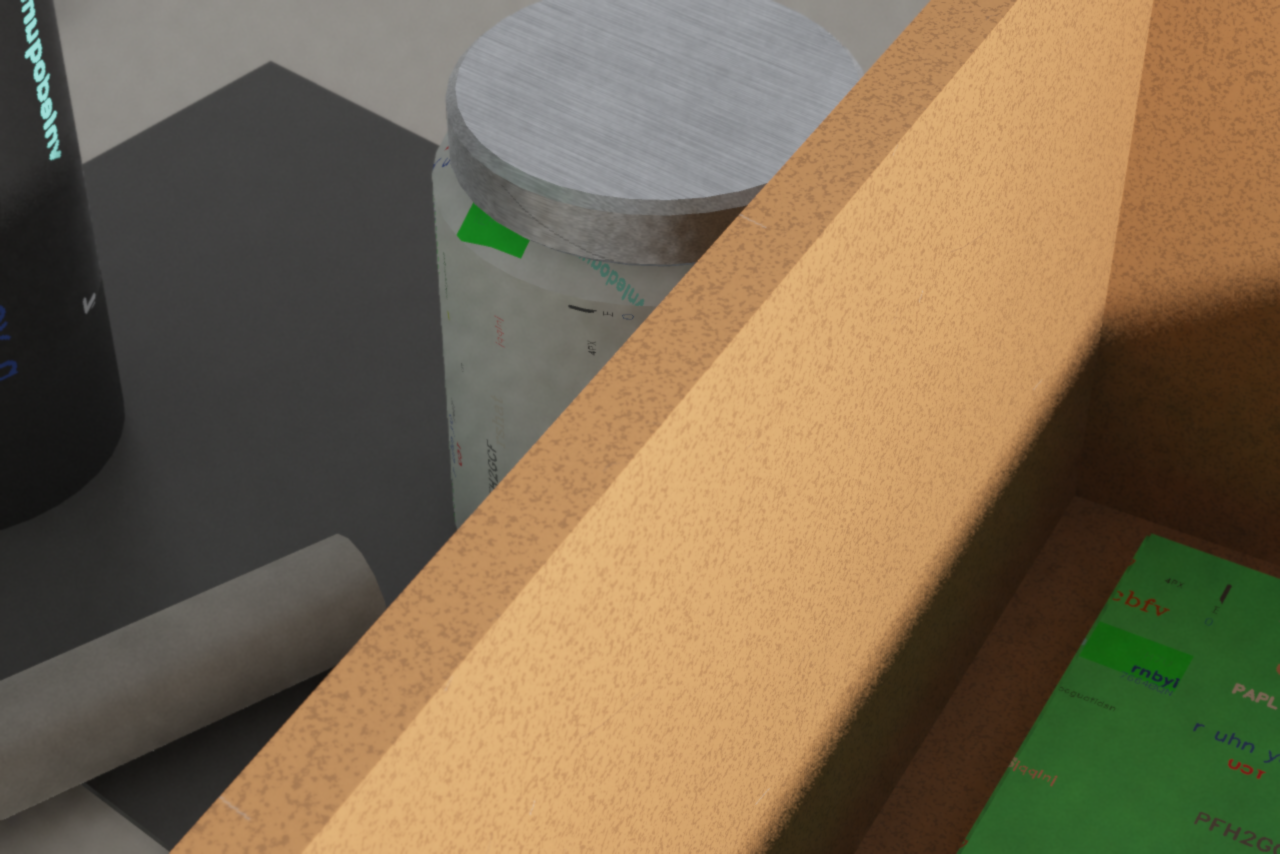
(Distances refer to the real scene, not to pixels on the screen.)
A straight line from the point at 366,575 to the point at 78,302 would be 9 cm long.
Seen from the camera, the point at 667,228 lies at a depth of 44 cm.
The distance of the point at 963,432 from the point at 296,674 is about 15 cm.
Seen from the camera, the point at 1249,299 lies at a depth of 49 cm.
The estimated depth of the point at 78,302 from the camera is 52 cm.
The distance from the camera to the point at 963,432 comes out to 44 cm.
